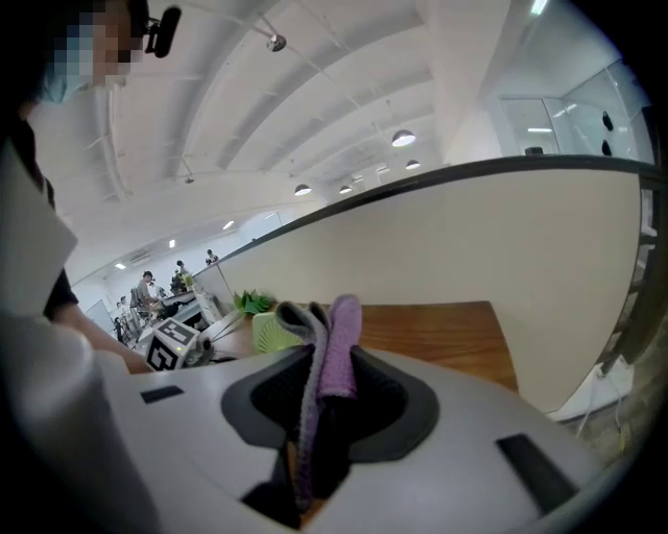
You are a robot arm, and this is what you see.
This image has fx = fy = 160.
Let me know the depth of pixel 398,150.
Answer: 457 cm
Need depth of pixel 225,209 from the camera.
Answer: 372 cm
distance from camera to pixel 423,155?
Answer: 428 cm
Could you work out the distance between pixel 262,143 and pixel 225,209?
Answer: 203 cm
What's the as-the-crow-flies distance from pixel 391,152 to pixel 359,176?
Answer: 152 cm
